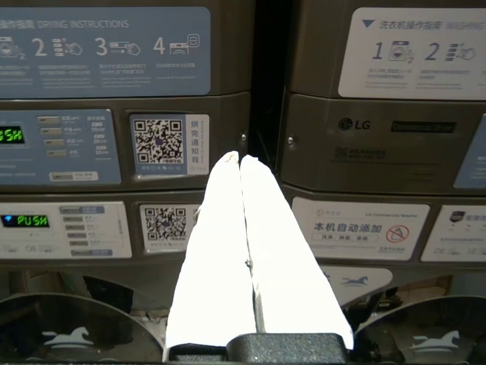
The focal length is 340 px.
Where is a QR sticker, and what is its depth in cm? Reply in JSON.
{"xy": [159, 132], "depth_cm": 43.8}
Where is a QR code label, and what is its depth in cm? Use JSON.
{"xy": [168, 219], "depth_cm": 50.9}
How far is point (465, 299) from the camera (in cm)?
59.1
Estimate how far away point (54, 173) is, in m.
0.456
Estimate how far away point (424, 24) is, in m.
0.358
